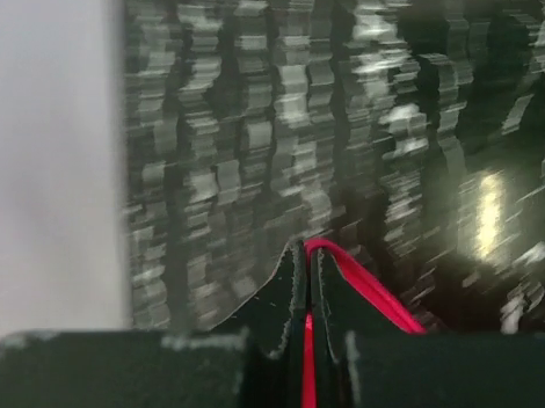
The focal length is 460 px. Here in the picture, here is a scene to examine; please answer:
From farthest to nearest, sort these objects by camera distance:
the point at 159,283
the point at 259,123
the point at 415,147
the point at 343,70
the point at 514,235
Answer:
the point at 159,283
the point at 259,123
the point at 343,70
the point at 415,147
the point at 514,235

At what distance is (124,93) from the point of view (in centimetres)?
70.7

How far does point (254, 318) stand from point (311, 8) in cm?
40.1

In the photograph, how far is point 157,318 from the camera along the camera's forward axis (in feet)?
2.36

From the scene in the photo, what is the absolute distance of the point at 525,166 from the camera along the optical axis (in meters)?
0.30

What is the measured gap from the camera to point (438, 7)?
0.34m

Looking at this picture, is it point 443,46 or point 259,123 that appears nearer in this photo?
point 443,46

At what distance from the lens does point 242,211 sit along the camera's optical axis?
538mm

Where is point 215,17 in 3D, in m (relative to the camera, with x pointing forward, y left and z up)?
(0.531, 0.066, 0.217)

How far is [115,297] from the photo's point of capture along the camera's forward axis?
0.82m

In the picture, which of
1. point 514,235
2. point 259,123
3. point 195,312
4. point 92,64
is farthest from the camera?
point 92,64

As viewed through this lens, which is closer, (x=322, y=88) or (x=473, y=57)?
(x=473, y=57)

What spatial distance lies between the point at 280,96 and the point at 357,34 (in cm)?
11.1

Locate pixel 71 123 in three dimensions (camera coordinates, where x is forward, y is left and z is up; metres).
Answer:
(0.760, 0.324, 0.131)

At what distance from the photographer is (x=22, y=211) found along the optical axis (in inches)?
28.86

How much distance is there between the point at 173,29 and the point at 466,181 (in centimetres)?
43.2

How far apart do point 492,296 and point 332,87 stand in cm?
22.9

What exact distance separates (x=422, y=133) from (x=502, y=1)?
0.364 feet

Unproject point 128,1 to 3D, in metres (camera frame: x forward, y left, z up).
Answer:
(0.668, 0.208, 0.293)

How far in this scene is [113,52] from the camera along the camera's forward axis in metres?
0.72

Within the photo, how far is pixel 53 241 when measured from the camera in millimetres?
772

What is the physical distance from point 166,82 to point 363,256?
371mm

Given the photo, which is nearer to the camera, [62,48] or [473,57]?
[473,57]
